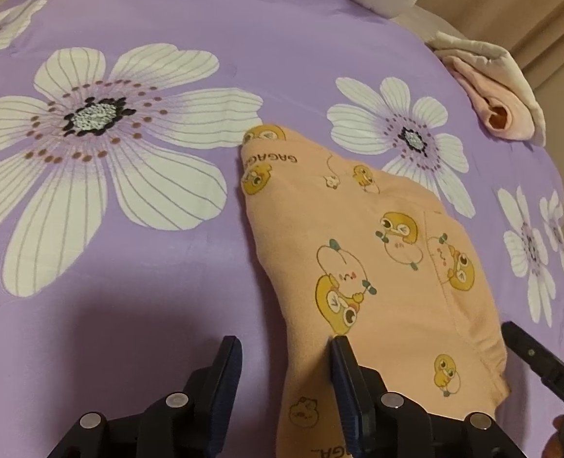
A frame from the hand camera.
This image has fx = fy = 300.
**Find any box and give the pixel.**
I don't see any box in this image.

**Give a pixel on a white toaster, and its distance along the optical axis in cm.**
I don't see any white toaster in this image.

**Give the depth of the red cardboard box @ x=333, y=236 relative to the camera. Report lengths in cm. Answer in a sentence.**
I can't spot any red cardboard box.

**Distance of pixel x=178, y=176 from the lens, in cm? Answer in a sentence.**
It's roughly 17.9 centimetres from the lens.

